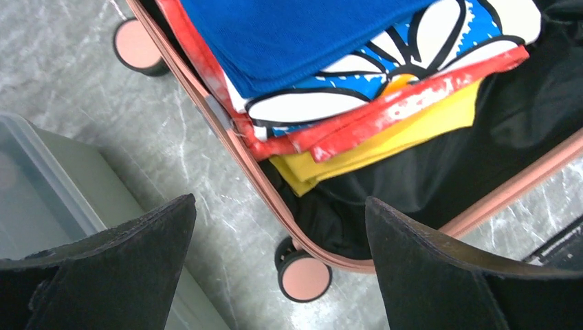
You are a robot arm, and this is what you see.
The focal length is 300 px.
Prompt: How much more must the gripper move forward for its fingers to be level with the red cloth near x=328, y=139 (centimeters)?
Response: 9.3 centimeters

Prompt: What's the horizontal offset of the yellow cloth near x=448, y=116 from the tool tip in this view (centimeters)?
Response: right by 15.8 centimeters

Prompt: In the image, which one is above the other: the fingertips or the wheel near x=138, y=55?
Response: the wheel near x=138, y=55

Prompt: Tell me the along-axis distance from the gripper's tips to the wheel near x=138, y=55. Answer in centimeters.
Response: 20.0 centimeters

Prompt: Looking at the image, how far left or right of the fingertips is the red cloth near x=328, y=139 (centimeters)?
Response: right by 3.7 centimeters

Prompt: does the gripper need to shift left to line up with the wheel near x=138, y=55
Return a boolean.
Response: true

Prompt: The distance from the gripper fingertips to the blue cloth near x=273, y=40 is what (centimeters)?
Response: 13.6 centimeters

